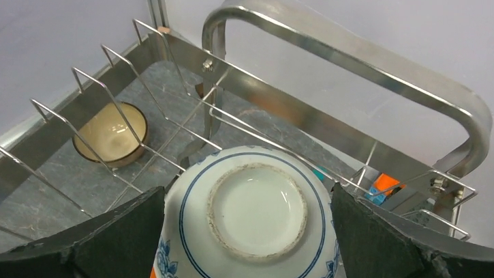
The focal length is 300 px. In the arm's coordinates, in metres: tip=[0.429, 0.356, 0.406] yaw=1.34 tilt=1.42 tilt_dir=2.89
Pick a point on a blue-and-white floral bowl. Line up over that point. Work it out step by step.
Blue-and-white floral bowl: pixel (247, 263)
Spot straight below the gripper: (247, 191)
Offset right in the picture ≈ 0.001 m
Offset up in the picture ≈ -0.034 m
Picture right, in the arm's axes = (cos(yaw), sin(yaw)) = (cos(1.34), sin(1.34)) = (0.229, 0.973)
Picture up, in the arm's axes = (-sin(yaw), cos(yaw)) = (-0.973, 0.229)
Move = offset right × picture right + offset up × picture up = 0.001 × (0.229, 0.973) + (-0.034) × (-0.973, 0.229) = (0.033, -0.007) m
Target = tip + move = (0.429, 0.356) + (0.033, -0.007) = (0.462, 0.349) m
Length of the move = √(0.033² + (-0.007)²) = 0.034 m
Already lined up (within 0.02 m)? 0.034 ≥ 0.02, so no
